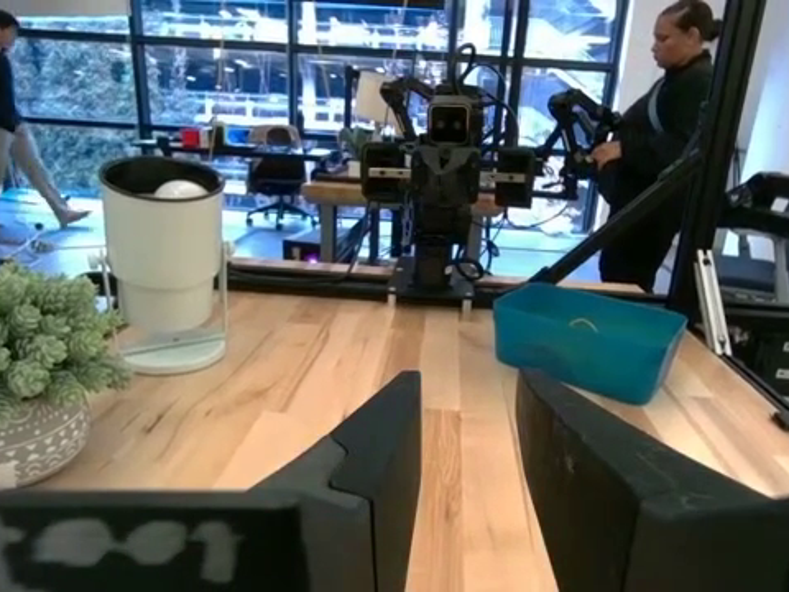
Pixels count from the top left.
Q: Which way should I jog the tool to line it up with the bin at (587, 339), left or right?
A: The bin at (587, 339)? right.
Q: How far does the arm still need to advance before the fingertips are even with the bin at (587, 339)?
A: Close to 38.7 cm.
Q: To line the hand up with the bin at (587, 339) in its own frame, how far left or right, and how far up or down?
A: It's 14.9 cm to the right and 16.0 cm down in the gripper's frame.
